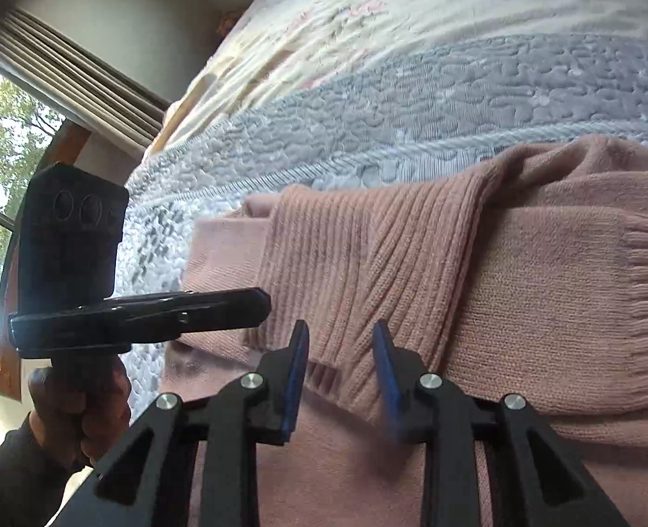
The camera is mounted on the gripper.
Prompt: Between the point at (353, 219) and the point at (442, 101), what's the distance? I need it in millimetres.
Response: Straight line: 155 mm.

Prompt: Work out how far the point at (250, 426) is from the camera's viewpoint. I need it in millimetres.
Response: Depth: 62 mm.

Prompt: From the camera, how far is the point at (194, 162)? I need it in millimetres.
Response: Roughly 468 mm from the viewpoint.

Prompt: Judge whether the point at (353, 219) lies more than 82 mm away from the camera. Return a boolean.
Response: true

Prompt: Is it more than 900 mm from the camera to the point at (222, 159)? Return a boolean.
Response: false

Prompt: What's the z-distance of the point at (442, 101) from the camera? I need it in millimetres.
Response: Estimated at 219 mm.

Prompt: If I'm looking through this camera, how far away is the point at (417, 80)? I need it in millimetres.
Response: Somewhere near 250 mm.

